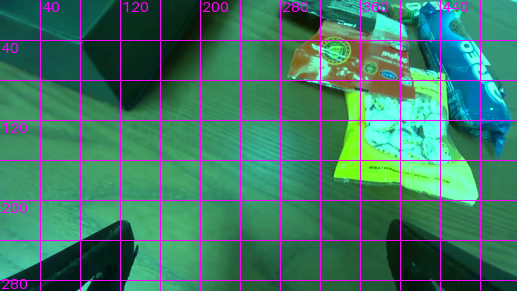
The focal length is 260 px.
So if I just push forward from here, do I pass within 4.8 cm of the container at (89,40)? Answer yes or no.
No.
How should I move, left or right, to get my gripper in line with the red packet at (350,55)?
Right.
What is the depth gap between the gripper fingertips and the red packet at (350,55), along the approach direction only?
17.9 cm.
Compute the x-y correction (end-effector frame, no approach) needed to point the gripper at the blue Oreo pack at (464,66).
Right 21.1 cm, up 3.4 cm.
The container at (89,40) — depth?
15.3 cm.
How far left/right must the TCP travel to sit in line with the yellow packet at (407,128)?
Right 12.0 cm.
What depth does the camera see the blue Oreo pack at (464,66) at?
26.5 cm.
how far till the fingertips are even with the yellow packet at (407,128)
12.2 cm.
